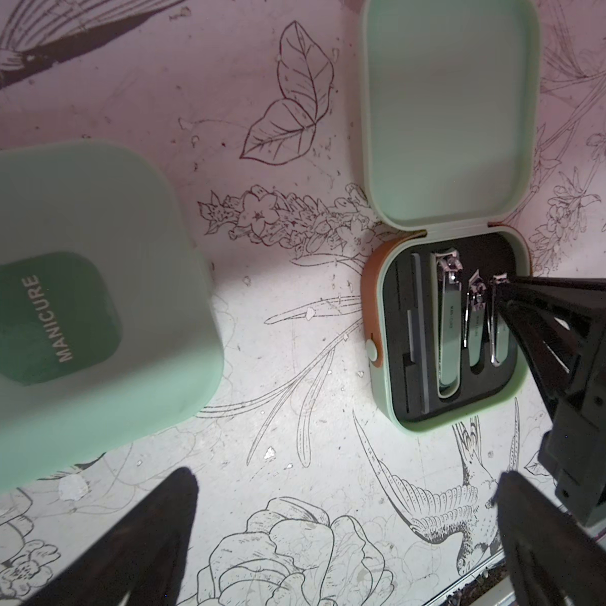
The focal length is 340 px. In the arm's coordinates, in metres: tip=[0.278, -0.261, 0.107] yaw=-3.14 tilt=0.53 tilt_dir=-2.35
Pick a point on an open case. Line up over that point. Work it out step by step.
Open case: pixel (435, 404)
Spot straight below the gripper: (281, 379)
Error right in the picture ≈ 0.091 m
Error up in the picture ≈ -0.022 m
Picture right, in the arm's axes = (cos(yaw), sin(yaw)) = (cos(-3.14), sin(-3.14)) = (-1.000, -0.002)
Picture up, in the arm's axes = (-sin(yaw), cos(yaw)) = (0.002, -1.000)
Move = error right × picture right + error up × picture up = 0.091 × (-1.000, -0.002) + (-0.022) × (0.002, -1.000) = (-0.091, 0.022) m
Target = tip + move = (0.278, -0.261) + (-0.091, 0.022) = (0.187, -0.239) m
Distance to move = √((-0.091)² + 0.022²) = 0.094 m
Lined up to begin with (within 0.02 m)? 0.094 ≥ 0.02, so no
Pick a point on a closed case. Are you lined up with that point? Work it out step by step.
Closed case: pixel (37, 314)
Spot straight below the gripper: (281, 379)
Error right in the picture ≈ -0.090 m
Error up in the picture ≈ 0.042 m
Picture right, in the arm's axes = (cos(yaw), sin(yaw)) = (cos(-3.14), sin(-3.14)) = (-1.000, -0.002)
Picture up, in the arm's axes = (-sin(yaw), cos(yaw)) = (0.002, -1.000)
Move = error right × picture right + error up × picture up = -0.090 × (-1.000, -0.002) + 0.042 × (0.002, -1.000) = (0.090, -0.042) m
Target = tip + move = (0.278, -0.261) + (0.090, -0.042) = (0.368, -0.303) m
Distance to move = √(0.090² + (-0.042)²) = 0.099 m
Lined up (within 0.02 m)? 0.099 ≥ 0.02, so no
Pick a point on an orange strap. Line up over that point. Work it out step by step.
Orange strap: pixel (371, 314)
Spot straight below the gripper: (281, 379)
Error right in the picture ≈ 0.048 m
Error up in the picture ≈ 0.032 m
Picture right, in the arm's axes = (cos(yaw), sin(yaw)) = (cos(-3.14), sin(-3.14)) = (-1.000, -0.002)
Picture up, in the arm's axes = (-sin(yaw), cos(yaw)) = (0.002, -1.000)
Move = error right × picture right + error up × picture up = 0.048 × (-1.000, -0.002) + 0.032 × (0.002, -1.000) = (-0.048, -0.032) m
Target = tip + move = (0.278, -0.261) + (-0.048, -0.032) = (0.230, -0.293) m
Distance to move = √((-0.048)² + (-0.032)²) = 0.058 m
Lined up to begin with (within 0.02 m)? 0.058 ≥ 0.02, so no
